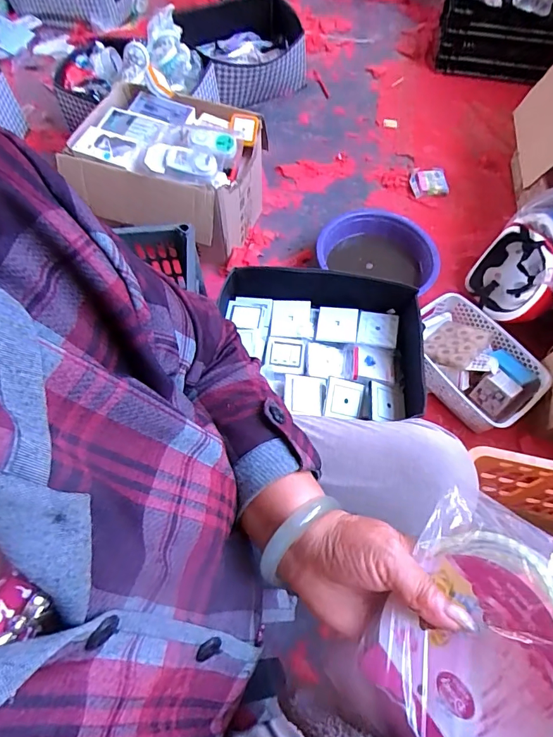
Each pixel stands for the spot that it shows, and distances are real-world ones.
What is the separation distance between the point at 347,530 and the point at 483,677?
10.4 centimetres

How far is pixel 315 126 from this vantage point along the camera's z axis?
4.840 feet

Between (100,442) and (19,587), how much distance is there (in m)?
0.07

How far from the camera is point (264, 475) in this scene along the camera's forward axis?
1.036ft

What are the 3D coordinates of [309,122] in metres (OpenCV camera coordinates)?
(0.113, -0.855, 1.480)

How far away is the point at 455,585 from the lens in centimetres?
26.5

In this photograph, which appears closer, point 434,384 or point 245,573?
point 245,573

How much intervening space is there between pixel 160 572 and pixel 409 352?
76.9 cm

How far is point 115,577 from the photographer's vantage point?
0.22 meters

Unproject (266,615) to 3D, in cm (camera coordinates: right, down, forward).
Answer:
(-0.9, 22.7, 39.1)

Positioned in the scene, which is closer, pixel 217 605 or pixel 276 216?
pixel 217 605

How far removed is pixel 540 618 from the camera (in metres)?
0.23

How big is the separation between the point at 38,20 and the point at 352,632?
260.1cm

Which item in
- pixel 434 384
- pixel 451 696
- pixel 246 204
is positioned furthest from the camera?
pixel 246 204

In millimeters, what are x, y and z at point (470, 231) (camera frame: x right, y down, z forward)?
(554, -391, 1215)

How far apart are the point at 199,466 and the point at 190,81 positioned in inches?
57.93

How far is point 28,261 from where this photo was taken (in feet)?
0.68

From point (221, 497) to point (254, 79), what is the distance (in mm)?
1648

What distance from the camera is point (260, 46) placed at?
165.8 cm

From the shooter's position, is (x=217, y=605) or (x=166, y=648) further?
(x=217, y=605)

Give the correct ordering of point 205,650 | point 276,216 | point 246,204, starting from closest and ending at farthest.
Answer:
point 205,650 < point 246,204 < point 276,216

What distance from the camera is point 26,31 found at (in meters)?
1.87

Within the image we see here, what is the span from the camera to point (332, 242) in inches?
44.75
